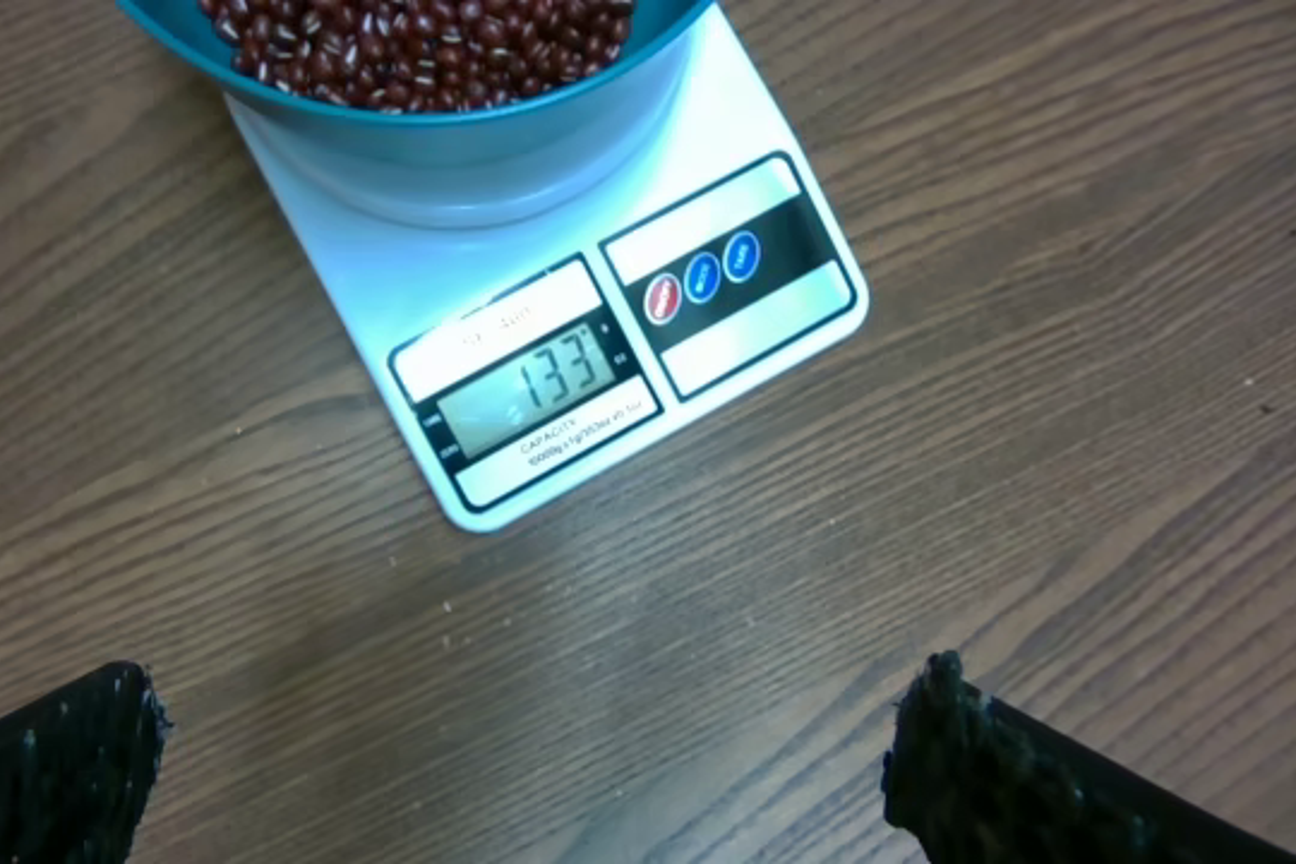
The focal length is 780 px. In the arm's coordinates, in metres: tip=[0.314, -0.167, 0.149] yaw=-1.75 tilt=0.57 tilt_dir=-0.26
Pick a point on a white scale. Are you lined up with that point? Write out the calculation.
White scale: pixel (572, 303)
Spot straight below the gripper: (511, 596)
Gap right in the image ≈ 0.016 m
Gap up in the image ≈ 0.089 m
Image right, in the arm's axes = (cos(yaw), sin(yaw)) = (cos(-1.75), sin(-1.75)) = (-0.178, -0.984)
Image up, in the arm's axes = (-sin(yaw), cos(yaw)) = (0.984, -0.178)
Move = gap right × image right + gap up × image up = 0.016 × (-0.178, -0.984) + 0.089 × (0.984, -0.178) = (0.085, -0.032) m
New position = tip + move = (0.314, -0.167) + (0.085, -0.032) = (0.399, -0.199) m
Length of the move = √(0.085² + (-0.032)²) = 0.091 m
Lined up (within 0.02 m)? 0.091 ≥ 0.02, so no
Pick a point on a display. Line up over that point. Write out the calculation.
Display: pixel (555, 373)
Spot straight below the gripper: (511, 596)
Gap right in the image ≈ 0.012 m
Gap up in the image ≈ 0.068 m
Image right, in the arm's axes = (cos(yaw), sin(yaw)) = (cos(-1.75), sin(-1.75)) = (-0.178, -0.984)
Image up, in the arm's axes = (-sin(yaw), cos(yaw)) = (0.984, -0.178)
Move = gap right × image right + gap up × image up = 0.012 × (-0.178, -0.984) + 0.068 × (0.984, -0.178) = (0.065, -0.024) m
New position = tip + move = (0.314, -0.167) + (0.065, -0.024) = (0.379, -0.191) m
Length of the move = √(0.065² + (-0.024)²) = 0.069 m
Lined up before moving (within 0.02 m)? 0.069 ≥ 0.02, so no
